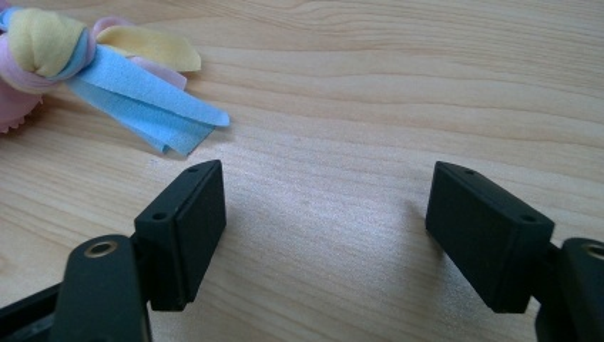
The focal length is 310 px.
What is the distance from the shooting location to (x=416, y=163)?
114 millimetres

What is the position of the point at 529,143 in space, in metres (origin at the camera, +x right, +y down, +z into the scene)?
(0.088, -0.011, 0.118)

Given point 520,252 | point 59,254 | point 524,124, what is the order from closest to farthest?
point 520,252
point 59,254
point 524,124

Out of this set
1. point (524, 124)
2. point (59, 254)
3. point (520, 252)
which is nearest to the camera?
point (520, 252)

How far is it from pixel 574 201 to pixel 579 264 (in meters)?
0.07

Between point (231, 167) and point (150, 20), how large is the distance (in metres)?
0.10

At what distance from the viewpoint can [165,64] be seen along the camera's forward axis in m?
0.12

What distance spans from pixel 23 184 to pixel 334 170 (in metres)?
0.11

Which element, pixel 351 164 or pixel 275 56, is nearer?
pixel 351 164

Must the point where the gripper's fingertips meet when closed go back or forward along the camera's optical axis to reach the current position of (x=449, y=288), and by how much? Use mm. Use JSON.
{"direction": "back", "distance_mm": 20}

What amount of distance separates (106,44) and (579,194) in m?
0.17

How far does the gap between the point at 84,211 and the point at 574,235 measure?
0.16 meters

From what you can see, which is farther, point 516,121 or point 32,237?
point 516,121

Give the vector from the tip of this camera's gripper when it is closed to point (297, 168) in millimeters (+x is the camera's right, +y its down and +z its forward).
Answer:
(-10, -9, 0)

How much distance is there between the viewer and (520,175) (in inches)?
4.38

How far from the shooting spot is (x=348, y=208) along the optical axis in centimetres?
10.5

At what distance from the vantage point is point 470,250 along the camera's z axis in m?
0.07

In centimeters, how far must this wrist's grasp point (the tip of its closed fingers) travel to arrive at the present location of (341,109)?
3.7

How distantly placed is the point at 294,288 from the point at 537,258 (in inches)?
2.40

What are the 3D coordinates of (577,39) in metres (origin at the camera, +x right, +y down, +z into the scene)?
(0.133, -0.064, 0.148)

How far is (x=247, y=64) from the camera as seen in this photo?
0.454 feet

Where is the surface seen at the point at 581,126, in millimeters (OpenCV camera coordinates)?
(112, -18, 123)

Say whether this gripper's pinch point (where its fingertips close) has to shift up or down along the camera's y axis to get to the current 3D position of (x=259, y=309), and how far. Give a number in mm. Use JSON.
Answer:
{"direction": "down", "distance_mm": 32}

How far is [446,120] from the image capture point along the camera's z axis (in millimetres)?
124

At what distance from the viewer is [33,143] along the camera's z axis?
11.9cm

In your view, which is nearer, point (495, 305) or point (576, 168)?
point (495, 305)

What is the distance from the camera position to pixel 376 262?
96 millimetres
